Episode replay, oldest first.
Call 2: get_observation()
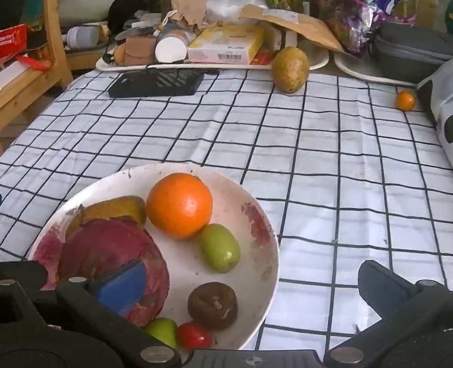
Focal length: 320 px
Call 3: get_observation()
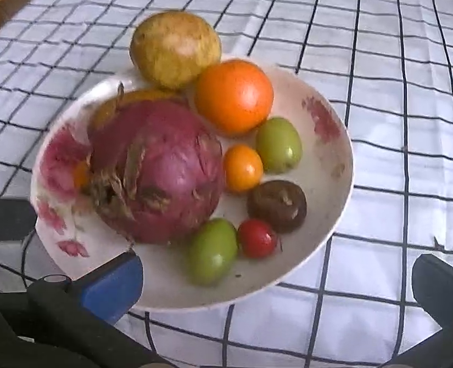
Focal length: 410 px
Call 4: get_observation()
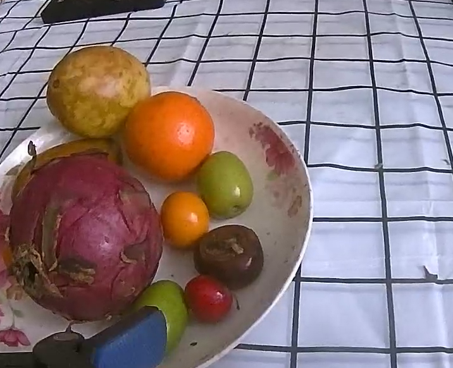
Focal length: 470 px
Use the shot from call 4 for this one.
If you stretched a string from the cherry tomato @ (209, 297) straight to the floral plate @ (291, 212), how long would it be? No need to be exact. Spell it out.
six centimetres
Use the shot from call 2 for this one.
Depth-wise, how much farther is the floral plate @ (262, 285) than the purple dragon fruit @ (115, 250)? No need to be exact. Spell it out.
three centimetres
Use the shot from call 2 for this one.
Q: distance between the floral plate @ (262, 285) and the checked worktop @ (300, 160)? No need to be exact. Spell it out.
sixteen centimetres
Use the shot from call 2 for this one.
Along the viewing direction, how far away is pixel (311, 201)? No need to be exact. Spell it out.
twenty-eight centimetres
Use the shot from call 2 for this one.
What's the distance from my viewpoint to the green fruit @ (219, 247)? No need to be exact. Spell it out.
twenty-three centimetres
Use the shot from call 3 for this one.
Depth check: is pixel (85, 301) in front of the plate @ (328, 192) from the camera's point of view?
yes
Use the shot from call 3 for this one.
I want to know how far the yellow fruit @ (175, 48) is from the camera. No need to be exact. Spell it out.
twenty-five centimetres
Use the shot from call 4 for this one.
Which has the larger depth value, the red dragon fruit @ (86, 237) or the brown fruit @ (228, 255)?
the brown fruit
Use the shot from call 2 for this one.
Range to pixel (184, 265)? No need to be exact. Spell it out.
twenty-four centimetres
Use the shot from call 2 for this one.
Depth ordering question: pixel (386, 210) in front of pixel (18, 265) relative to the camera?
no
